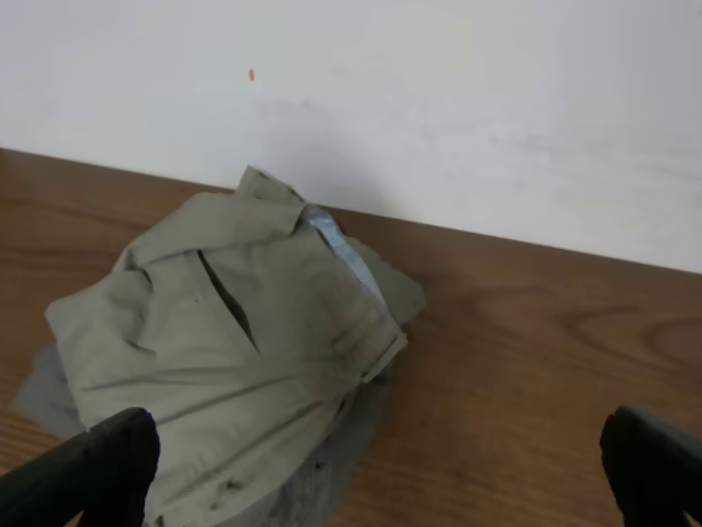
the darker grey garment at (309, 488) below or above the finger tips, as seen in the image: below
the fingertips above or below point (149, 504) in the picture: above
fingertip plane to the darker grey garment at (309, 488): 18.9 cm
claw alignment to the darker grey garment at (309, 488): 5.8 cm to the left / 25.4 cm down
